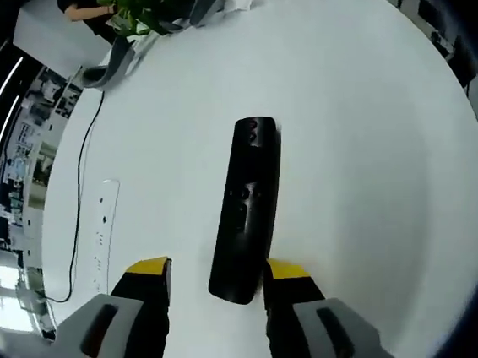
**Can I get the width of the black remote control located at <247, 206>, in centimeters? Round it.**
Roughly 4 cm.

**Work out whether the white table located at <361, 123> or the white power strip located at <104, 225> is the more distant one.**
The more distant is the white power strip.

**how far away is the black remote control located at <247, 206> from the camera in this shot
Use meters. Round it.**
Depth: 0.13 m.

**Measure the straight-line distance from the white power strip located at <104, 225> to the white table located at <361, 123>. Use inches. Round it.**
Around 14 in, point to point.

